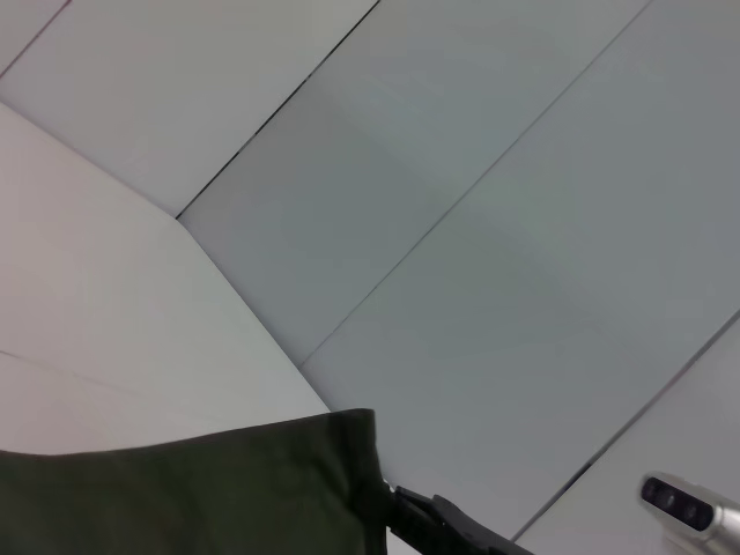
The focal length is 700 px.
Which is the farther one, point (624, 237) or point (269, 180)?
point (269, 180)

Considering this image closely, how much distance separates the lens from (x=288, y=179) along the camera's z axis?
111.9cm

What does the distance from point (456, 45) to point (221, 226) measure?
0.462 metres

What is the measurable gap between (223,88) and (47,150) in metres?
0.291

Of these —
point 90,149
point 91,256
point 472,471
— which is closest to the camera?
point 91,256

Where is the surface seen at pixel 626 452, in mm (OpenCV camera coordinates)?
(296, 192, 797)

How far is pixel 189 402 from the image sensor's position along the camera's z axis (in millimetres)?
591

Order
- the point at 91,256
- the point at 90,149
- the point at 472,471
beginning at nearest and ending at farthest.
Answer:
the point at 91,256
the point at 472,471
the point at 90,149

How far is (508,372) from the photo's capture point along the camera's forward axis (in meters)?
0.880

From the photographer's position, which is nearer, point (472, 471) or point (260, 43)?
point (472, 471)

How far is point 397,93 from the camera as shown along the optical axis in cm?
108.5

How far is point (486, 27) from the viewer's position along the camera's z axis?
3.453 ft

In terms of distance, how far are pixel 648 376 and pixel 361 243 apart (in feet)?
1.398

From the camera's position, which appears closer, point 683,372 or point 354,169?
point 683,372

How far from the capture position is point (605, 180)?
2.978 ft

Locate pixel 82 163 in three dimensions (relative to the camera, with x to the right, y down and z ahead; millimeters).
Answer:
(-388, -165, 985)

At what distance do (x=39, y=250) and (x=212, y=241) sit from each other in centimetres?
53.6

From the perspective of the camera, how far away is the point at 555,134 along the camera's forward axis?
956 millimetres

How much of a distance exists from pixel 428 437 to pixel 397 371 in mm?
98

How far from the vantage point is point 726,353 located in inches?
31.10

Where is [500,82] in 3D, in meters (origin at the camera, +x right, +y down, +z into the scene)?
(0.198, -0.287, 1.017)

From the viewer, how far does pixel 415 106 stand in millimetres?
1064

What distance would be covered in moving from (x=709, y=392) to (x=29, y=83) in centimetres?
89.3
